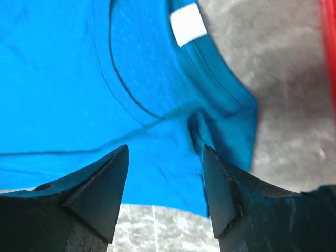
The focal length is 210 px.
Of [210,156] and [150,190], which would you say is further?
[150,190]

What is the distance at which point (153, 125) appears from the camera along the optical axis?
0.215 metres

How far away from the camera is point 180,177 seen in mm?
223

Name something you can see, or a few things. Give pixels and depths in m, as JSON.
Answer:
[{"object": "white neck label", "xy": [188, 25], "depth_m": 0.159}]

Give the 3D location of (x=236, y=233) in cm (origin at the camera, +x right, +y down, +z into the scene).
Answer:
(2.2, 3.7, 7.0)

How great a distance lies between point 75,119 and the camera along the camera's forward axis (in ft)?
0.844

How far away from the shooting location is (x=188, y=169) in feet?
0.709

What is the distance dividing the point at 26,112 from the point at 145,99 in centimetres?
19.9

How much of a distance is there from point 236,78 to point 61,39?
0.188 m

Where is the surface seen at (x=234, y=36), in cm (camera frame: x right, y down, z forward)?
(4.8, -6.8, 15.8)

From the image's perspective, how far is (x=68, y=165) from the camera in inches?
11.65

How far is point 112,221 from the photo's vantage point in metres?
0.111

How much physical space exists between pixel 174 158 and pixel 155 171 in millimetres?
32

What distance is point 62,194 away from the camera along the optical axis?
64 mm

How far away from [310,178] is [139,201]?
188mm

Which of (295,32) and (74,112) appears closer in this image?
(295,32)

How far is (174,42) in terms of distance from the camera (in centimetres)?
17.3

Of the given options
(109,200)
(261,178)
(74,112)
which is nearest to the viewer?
(109,200)
